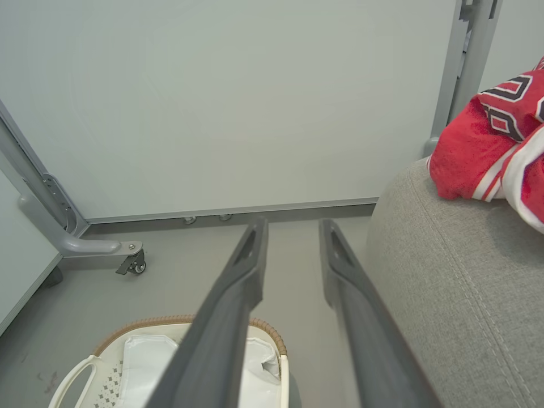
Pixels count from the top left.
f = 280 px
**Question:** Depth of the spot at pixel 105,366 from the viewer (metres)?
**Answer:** About 0.421 m.

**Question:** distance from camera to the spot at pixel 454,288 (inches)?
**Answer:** 9.1 in or so.

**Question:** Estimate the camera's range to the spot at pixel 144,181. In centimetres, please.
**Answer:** That's 73.6 cm.

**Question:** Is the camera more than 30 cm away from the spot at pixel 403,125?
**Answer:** yep

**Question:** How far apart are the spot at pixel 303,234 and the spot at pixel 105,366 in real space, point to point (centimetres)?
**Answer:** It's about 50.6 cm.

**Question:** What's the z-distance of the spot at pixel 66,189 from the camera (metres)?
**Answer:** About 0.767 m.

